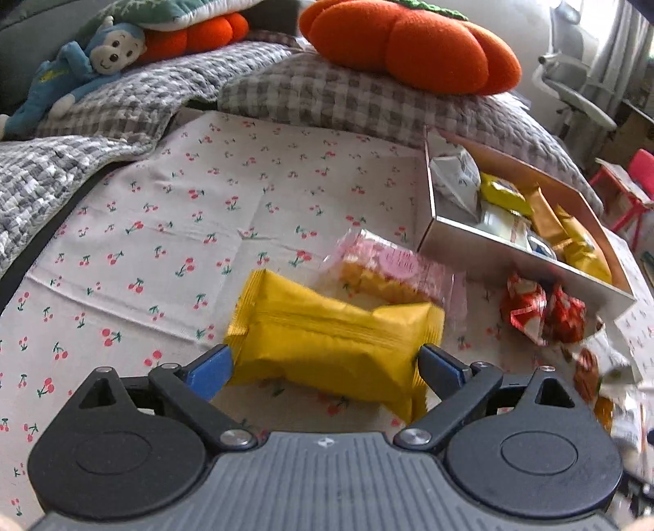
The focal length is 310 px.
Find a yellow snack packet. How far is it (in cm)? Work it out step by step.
Pixel: (296, 334)
Opposite edges: (230, 324), (416, 362)
Apparent size = sqrt((416 - 230)^2 + (362 - 324)^2) = 190 px
Physical size ≈ 9.0 cm
Distance from the camera = focal length * physical size / apparent size = 310 * 9.0 / 190 = 14.7 cm
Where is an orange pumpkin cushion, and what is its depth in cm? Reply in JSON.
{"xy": [425, 45], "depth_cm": 27.6}
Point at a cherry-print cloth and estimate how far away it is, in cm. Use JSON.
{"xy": [137, 282], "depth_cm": 19.4}
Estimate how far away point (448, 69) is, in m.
0.291
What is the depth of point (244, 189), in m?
0.273
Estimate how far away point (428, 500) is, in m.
0.039
